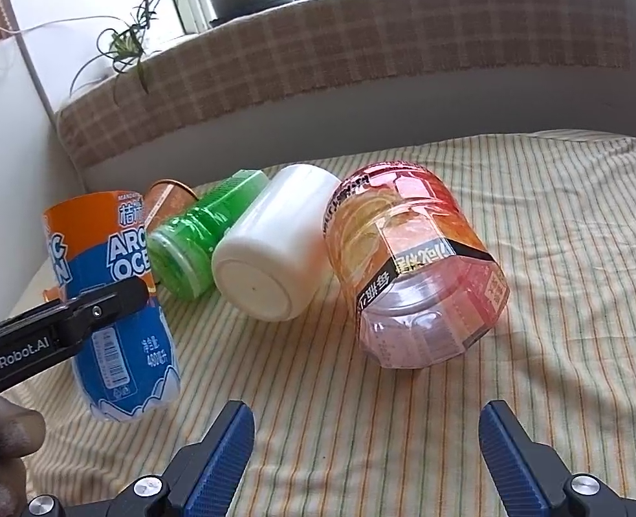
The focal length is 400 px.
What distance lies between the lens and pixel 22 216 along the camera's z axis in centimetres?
56.4

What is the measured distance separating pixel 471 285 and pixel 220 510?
0.146 meters

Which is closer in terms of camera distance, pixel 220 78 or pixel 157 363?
pixel 157 363

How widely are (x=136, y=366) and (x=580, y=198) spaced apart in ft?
1.134

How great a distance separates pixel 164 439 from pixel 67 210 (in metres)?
0.150

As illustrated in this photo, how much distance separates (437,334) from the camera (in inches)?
7.70

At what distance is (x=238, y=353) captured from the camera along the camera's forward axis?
0.871 ft

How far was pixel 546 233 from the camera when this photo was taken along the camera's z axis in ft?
0.876

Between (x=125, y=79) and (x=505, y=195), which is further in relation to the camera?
(x=125, y=79)

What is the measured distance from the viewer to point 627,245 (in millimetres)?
228

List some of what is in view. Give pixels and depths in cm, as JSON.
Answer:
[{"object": "jar", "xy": [414, 268], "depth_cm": 16.6}, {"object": "cup", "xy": [135, 367], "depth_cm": 19.5}]

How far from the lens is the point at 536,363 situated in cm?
18.7

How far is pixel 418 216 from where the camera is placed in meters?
0.191

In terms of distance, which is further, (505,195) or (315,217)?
(505,195)

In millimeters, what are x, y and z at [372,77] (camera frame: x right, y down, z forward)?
(68, -245, 498)

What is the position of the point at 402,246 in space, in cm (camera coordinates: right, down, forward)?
(3.8, -0.6, 17.8)

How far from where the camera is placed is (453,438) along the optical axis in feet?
0.574

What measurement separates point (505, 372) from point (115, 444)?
0.255 m
